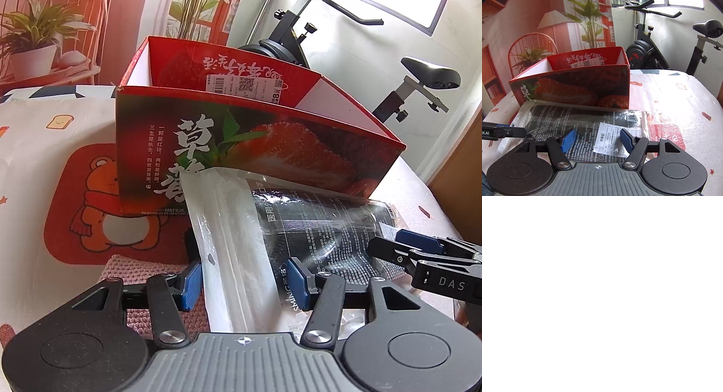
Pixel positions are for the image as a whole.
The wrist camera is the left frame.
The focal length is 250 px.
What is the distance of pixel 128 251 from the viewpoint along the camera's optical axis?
0.666 feet

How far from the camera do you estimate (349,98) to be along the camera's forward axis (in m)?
0.342

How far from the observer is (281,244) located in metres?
0.166

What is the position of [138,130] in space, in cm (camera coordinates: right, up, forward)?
(-7.6, 4.9, 16.9)

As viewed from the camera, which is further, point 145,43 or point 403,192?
point 403,192

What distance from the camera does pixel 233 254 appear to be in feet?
0.498

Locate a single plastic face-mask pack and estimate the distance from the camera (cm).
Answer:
(283,229), 17.3 cm

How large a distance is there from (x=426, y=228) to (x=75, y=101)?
705 millimetres

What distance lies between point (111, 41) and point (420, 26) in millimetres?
1305

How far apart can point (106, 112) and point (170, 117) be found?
0.267 m

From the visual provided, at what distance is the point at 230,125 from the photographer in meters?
0.186

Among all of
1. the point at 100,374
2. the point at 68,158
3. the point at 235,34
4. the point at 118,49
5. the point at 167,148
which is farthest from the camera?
the point at 235,34

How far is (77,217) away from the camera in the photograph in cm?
20.8

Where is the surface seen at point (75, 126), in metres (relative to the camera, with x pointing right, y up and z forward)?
(-0.250, 0.108, 0.307)

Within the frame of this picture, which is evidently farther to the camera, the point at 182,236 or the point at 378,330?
the point at 182,236

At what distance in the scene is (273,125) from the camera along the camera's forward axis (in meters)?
0.195

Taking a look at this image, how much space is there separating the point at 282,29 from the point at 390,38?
534 millimetres

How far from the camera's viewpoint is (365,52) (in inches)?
38.29
